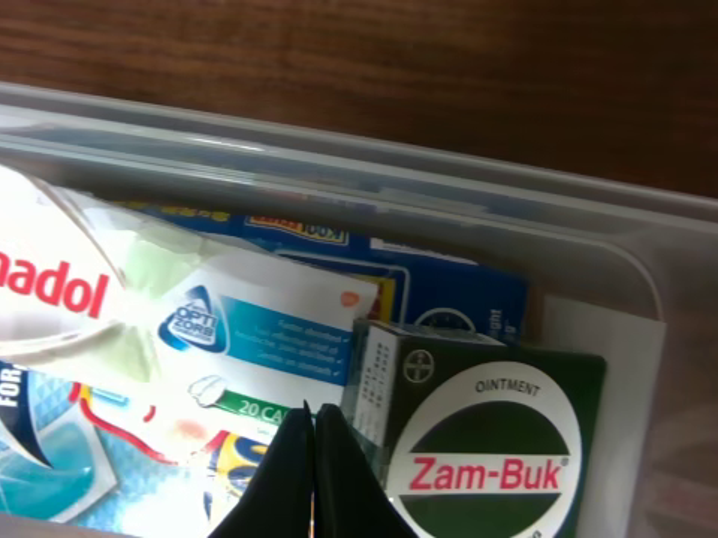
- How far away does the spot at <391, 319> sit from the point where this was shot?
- 156 mm
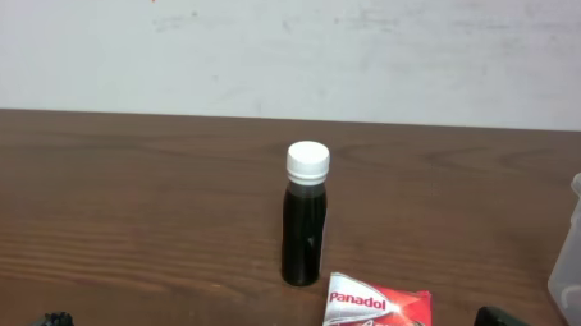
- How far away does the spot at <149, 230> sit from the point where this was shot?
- 384 mm
